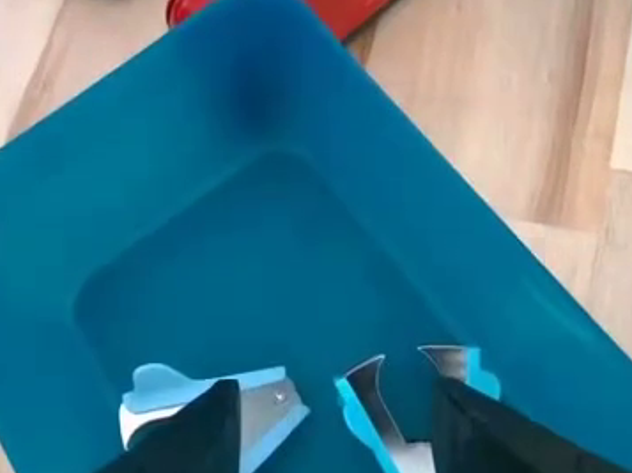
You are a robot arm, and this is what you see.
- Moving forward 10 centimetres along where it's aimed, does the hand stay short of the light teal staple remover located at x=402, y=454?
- No
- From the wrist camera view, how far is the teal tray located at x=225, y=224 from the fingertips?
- 11.8 centimetres
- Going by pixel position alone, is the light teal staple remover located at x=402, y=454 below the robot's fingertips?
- Yes
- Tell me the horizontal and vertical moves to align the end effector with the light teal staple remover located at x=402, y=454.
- 2.5 centimetres to the right, then 4.7 centimetres down
